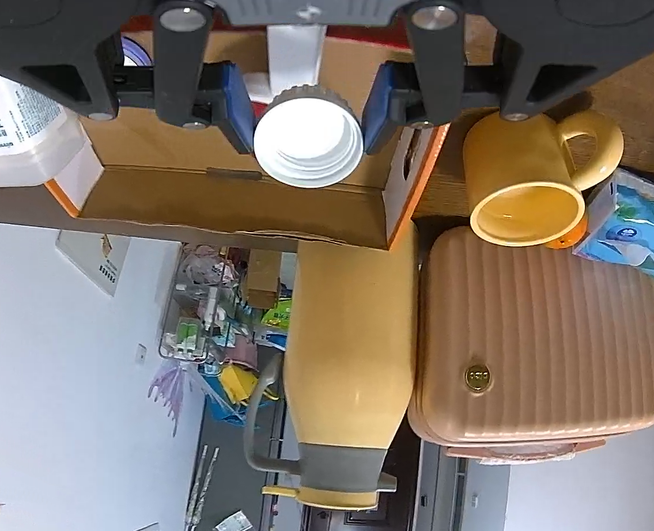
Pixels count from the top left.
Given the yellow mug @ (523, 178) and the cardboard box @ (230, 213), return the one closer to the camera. The yellow mug.
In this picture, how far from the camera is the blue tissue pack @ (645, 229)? Roughly 12.7 inches.
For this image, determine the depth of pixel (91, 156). Roughly 15.3 inches.
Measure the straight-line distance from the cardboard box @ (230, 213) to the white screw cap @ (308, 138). Roughly 10.7 inches.
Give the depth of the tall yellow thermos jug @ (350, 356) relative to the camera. Roughly 15.7 inches.
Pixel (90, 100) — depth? Roughly 3.2 inches.
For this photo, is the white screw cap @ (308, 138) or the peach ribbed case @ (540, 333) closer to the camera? The white screw cap.
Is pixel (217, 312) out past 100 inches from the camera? No.
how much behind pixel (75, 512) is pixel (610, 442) Roughly 42.6 inches.
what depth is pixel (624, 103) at Roughly 10.7 inches.
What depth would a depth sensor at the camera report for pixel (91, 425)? Roughly 51.6 inches.
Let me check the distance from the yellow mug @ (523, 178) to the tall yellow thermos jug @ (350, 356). Roughly 8.8 inches.
